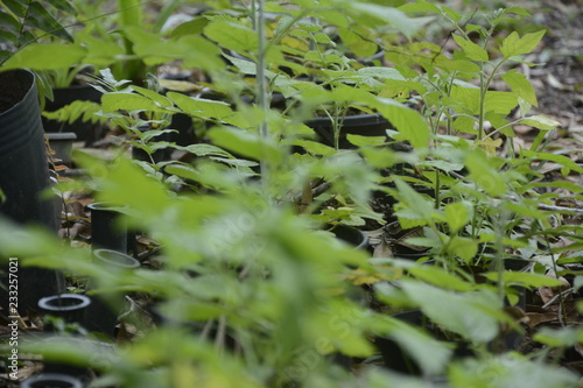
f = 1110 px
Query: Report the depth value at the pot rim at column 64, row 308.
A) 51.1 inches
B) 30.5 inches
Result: A)
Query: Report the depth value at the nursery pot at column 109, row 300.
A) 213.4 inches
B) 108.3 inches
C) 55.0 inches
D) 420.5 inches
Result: C)
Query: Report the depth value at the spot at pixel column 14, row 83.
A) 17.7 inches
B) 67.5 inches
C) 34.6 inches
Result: B)
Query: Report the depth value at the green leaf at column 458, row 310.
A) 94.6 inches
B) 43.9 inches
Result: B)
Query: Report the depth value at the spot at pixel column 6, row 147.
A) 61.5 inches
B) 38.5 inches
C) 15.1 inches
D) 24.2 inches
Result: A)
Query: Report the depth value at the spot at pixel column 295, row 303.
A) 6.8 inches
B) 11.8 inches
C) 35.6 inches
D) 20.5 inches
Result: C)
